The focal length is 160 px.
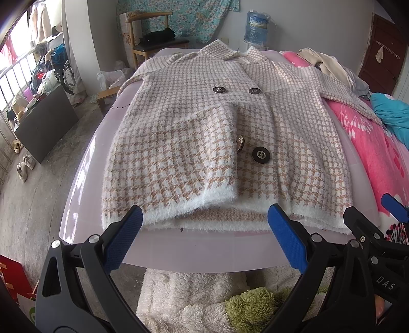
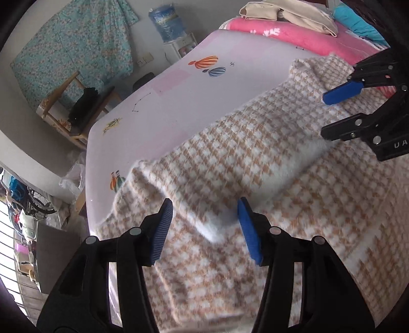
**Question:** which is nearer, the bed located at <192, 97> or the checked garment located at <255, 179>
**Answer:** the checked garment

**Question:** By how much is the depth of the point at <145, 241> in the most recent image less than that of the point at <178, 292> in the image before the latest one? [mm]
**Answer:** 64 mm

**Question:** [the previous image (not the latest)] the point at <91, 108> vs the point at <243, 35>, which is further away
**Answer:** the point at <243, 35>

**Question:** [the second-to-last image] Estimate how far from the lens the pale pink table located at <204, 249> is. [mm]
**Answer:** about 164 mm

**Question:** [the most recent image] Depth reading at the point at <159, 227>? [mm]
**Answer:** about 87 mm

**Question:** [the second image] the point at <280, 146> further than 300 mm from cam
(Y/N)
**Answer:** N

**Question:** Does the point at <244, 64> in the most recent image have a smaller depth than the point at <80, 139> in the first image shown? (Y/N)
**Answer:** Y

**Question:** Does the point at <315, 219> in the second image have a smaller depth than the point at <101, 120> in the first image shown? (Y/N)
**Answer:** Y

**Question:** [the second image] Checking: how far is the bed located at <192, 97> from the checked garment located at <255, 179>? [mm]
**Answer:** about 231 mm

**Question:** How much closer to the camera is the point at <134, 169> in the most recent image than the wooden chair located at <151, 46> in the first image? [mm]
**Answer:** 693 mm

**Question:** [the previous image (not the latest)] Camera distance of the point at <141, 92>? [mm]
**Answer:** about 291 mm

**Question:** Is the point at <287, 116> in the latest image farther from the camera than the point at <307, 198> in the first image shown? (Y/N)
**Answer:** N

